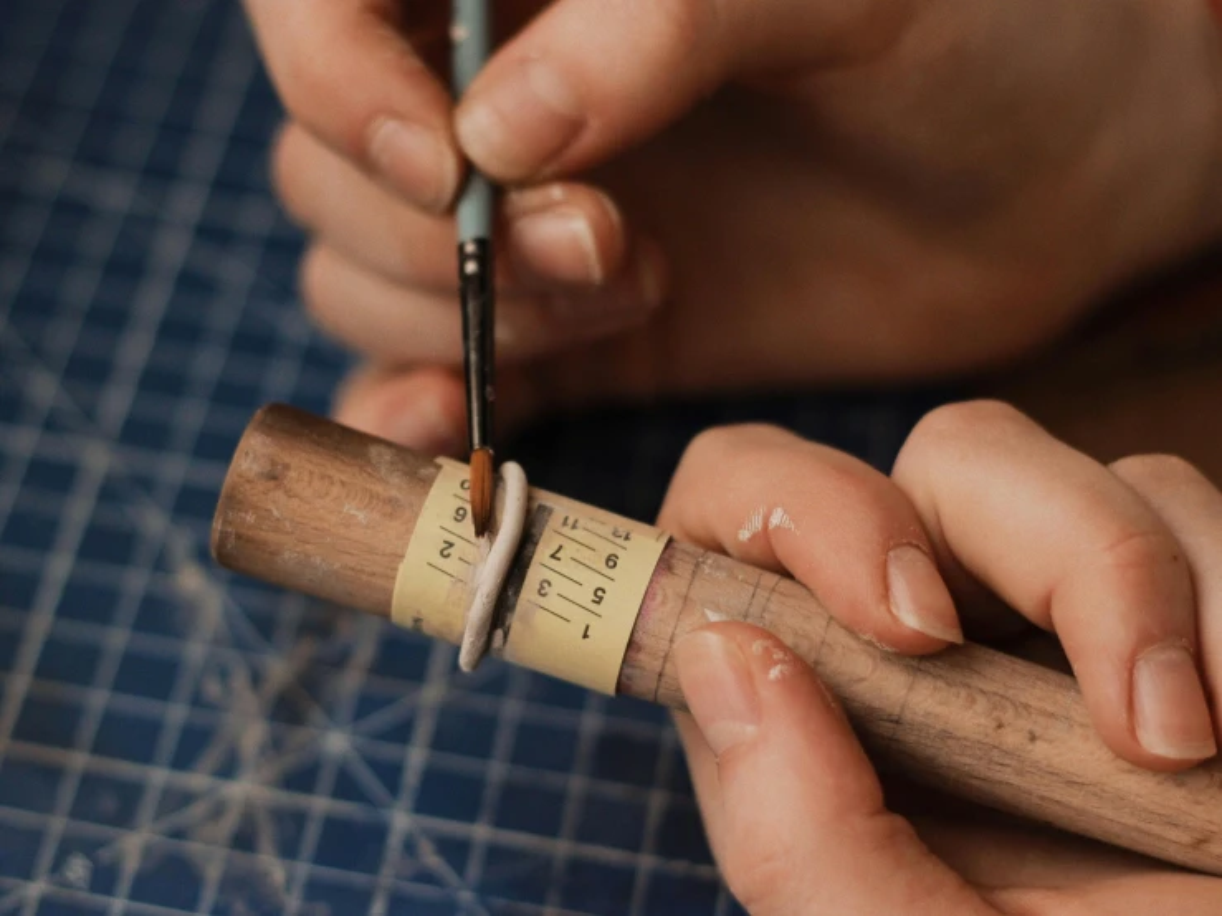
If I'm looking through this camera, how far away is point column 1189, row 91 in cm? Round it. 27
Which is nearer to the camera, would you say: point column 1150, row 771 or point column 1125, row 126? point column 1150, row 771
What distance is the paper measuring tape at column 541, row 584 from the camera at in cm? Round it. 20
